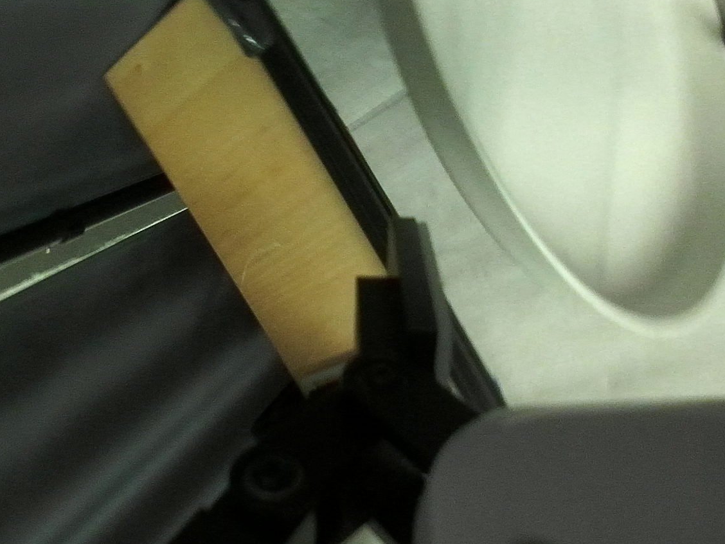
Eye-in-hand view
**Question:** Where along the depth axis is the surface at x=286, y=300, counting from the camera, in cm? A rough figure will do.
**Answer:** 56 centimetres

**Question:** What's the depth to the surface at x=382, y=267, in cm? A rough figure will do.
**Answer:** 52 centimetres

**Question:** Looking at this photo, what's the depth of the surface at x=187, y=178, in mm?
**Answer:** 545 millimetres

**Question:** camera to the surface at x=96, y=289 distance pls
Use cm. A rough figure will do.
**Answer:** 70 centimetres

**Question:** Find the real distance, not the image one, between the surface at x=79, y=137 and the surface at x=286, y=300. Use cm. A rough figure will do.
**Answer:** 22 centimetres

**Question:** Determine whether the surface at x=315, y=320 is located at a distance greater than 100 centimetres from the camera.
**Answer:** No

